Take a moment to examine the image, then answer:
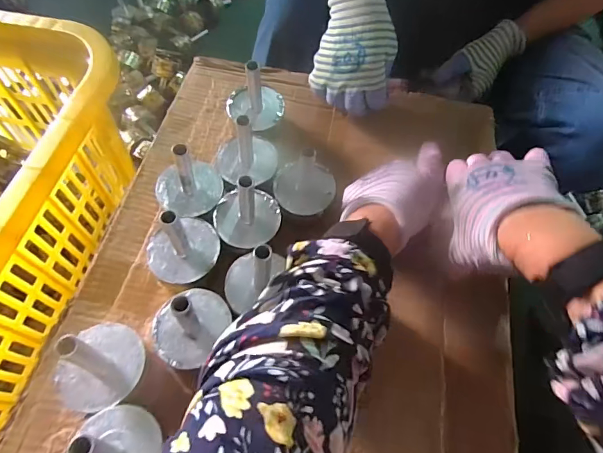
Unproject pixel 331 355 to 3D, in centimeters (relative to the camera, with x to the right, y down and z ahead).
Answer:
(1.8, 7.3, 24.5)

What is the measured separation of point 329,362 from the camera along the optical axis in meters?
0.240

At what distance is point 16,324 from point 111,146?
0.780 ft

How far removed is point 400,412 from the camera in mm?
355

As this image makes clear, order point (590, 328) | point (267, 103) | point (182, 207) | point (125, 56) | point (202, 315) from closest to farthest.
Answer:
1. point (590, 328)
2. point (202, 315)
3. point (182, 207)
4. point (267, 103)
5. point (125, 56)

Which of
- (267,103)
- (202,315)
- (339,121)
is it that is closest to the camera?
(202,315)

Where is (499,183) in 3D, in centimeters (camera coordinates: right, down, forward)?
(15.6, -3.4, 31.5)

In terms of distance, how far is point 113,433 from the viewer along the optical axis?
0.305 m

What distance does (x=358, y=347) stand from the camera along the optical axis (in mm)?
260

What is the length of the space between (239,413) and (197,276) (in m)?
0.175

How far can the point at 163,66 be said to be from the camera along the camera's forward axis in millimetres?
898

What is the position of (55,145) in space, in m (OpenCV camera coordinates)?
(-0.249, -0.084, 0.423)

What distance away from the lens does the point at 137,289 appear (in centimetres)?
40.0

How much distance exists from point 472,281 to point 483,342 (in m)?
0.058

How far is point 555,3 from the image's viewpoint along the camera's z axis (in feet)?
1.830

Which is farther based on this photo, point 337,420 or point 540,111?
point 540,111

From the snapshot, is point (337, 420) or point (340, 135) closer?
point (337, 420)

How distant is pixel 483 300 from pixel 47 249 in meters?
0.477

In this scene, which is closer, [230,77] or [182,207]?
[182,207]

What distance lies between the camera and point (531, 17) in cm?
57.6

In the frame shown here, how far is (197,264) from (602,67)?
20.00 inches

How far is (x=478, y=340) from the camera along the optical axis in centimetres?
37.7

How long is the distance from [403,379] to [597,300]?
0.587ft
